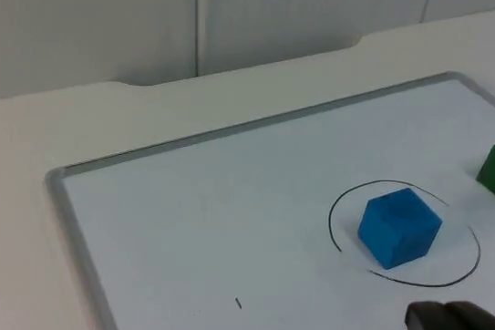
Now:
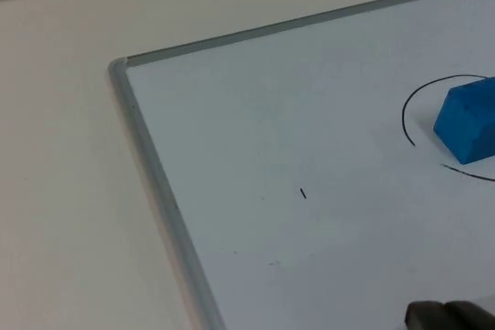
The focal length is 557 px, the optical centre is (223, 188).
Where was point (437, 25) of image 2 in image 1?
[359, 132]
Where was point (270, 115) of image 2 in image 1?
[205, 223]
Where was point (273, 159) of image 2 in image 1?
[208, 269]
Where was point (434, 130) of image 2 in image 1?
[358, 237]
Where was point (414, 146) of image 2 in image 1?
[340, 252]
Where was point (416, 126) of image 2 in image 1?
[342, 232]
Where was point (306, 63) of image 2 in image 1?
[239, 170]
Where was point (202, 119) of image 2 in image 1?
[139, 229]
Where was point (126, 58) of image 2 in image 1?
[63, 168]
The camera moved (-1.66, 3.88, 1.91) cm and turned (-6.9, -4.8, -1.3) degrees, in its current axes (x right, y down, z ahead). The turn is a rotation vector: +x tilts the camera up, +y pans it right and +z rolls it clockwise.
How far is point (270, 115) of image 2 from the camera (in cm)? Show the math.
Same point in image 1: (205, 223)
Lens distortion: small
Corrected for the turn = (205, 223) rotated by (6.9, 4.8, 1.3) degrees = (252, 156)
Disparity in y = 156 - 115 = 41 px
Pixels from centre = 156 - 188 = -32 px
Depth = (focal length * move down - pixels from centre * move ahead) / disparity = (557 * 3.88 - (-32) * 1.91) / 41 = (2161.16 - (-61.12)) / 41 = 2222.28 / 41 = 54.2 cm
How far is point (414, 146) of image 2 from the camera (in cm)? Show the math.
Same point in image 1: (340, 252)
Lens distortion: small
Corrected for the turn = (340, 252) rotated by (6.9, 4.8, 1.3) degrees = (388, 188)
Disparity in y = 188 - 146 = 42 px
Pixels from centre = 188 - 188 = 0 px
Depth = (focal length * move down - pixels from centre * move ahead) / disparity = (557 * 3.88 - 0 * 1.91) / 42 = (2161.16 - 0) / 42 = 2161.16 / 42 = 51.5 cm
